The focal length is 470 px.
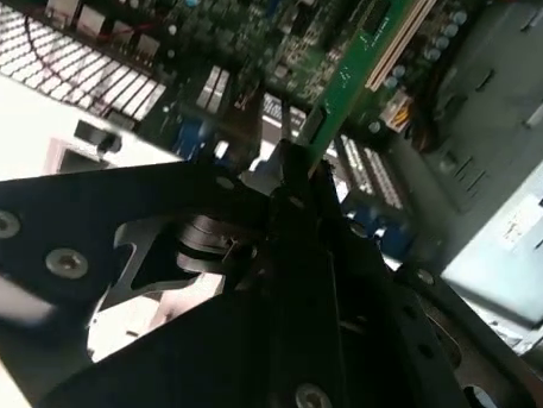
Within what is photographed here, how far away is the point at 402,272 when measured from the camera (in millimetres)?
123

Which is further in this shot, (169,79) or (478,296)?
(169,79)

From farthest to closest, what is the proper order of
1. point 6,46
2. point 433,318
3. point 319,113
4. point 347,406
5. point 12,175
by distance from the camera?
point 12,175
point 6,46
point 319,113
point 433,318
point 347,406

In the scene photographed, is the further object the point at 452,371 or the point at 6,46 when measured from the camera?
the point at 6,46

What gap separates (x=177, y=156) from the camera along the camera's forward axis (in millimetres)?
203

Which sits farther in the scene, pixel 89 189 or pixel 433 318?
pixel 433 318

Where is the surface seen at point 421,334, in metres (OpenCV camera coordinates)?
(0.028, 0.025, 0.089)

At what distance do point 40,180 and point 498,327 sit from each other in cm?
24.0

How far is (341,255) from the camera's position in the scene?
0.386 feet

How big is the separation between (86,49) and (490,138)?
0.24 m

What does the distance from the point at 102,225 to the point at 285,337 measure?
0.125 ft

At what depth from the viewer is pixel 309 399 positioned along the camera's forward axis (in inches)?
2.63

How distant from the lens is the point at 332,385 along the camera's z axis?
70 mm

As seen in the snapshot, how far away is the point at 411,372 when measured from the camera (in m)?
0.08

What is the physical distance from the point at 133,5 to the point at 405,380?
0.962 feet

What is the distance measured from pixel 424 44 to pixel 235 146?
166mm

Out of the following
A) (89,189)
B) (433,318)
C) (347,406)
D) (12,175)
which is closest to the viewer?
(347,406)

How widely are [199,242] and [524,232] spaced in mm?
176

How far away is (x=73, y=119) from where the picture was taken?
0.19 m

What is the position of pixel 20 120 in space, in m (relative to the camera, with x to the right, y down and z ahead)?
(-0.104, -0.035, 0.193)

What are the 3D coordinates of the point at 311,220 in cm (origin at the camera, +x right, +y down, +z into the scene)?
(1.0, 0.4, 12.0)

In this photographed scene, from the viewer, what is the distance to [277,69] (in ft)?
1.08

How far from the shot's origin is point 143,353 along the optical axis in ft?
0.23
